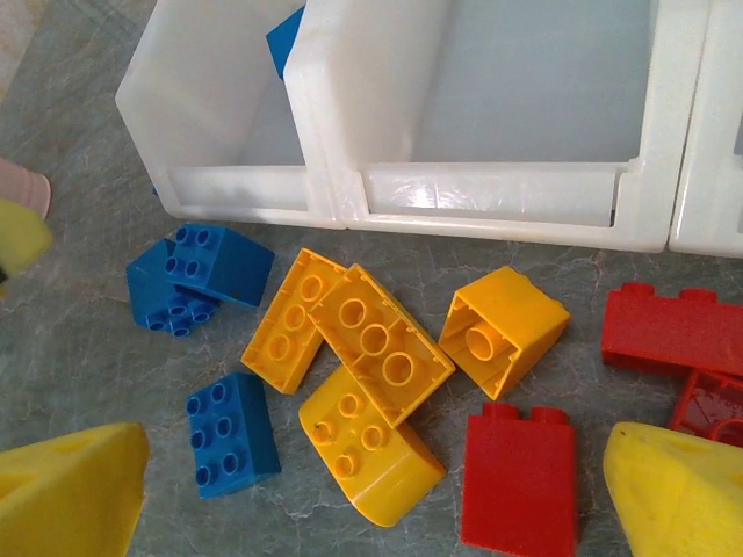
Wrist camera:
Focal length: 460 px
- Under the convention that brightness falls off with distance from the lens in a depth image, which object shows up more dimly, the blue brick at pixel (x=233, y=443) or the red lego at pixel (x=519, y=501)?
= the blue brick
- After a vertical flip of this frame, where would the blue brick at pixel (x=233, y=443) appear: left or right?
= left
- Which way should the wrist shift in the image, left or right, to go from hovering above the blue brick at pixel (x=233, y=443) to hovering above the red lego at pixel (x=519, y=501)?
= right
- If every pixel's y were replaced by height minus y, which side would the red lego at pixel (x=519, y=501) land on, right or left?
= right
